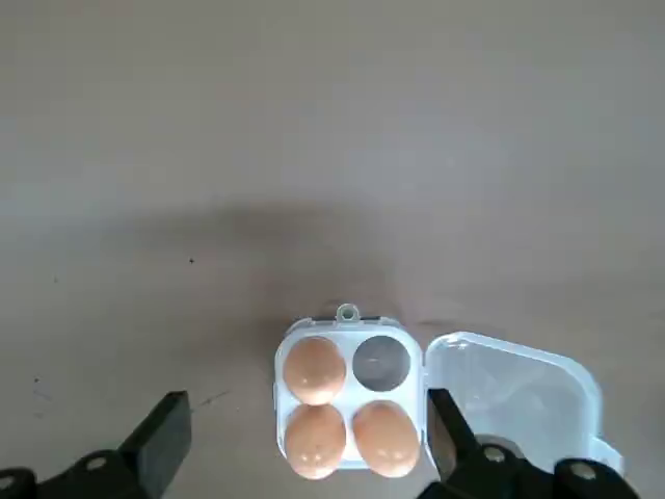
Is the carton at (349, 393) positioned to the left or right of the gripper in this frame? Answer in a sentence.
Relative to the gripper, the carton at (349, 393) is on the right.

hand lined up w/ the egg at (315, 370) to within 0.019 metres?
nope

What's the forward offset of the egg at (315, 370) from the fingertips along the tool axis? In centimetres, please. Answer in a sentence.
To be level with the egg at (315, 370), the gripper must still advance 10.0 centimetres.

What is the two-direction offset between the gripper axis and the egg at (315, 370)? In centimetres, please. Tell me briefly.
Move 0.4 centimetres left and 3.4 centimetres down.

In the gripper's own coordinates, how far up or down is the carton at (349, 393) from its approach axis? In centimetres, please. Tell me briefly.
Go 6.1 centimetres down.

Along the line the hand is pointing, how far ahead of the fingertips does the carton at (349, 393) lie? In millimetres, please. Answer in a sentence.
Along where the gripper points, the separation between its tips and the carton at (349, 393) is 123 millimetres.

